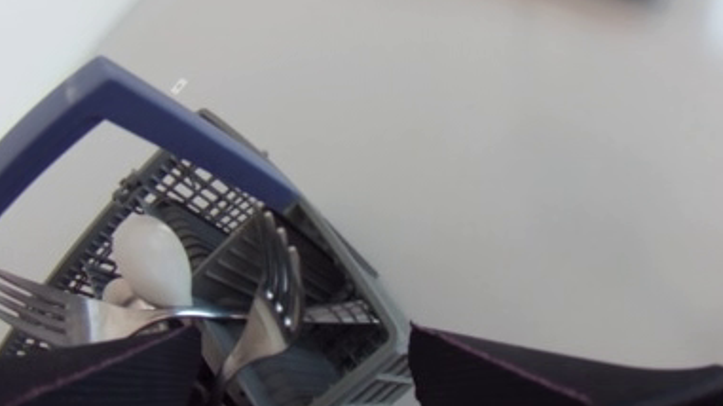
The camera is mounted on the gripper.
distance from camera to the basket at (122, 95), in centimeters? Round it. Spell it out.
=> nine centimetres
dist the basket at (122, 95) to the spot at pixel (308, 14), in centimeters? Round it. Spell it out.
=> thirty-four centimetres
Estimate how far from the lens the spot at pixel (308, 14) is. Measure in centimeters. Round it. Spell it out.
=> thirty-nine centimetres
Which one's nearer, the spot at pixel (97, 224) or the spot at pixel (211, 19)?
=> the spot at pixel (97, 224)
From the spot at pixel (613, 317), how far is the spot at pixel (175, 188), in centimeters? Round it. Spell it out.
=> twenty-five centimetres
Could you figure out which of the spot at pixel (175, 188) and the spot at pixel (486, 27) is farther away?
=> the spot at pixel (486, 27)
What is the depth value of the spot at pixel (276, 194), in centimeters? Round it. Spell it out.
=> fifteen centimetres
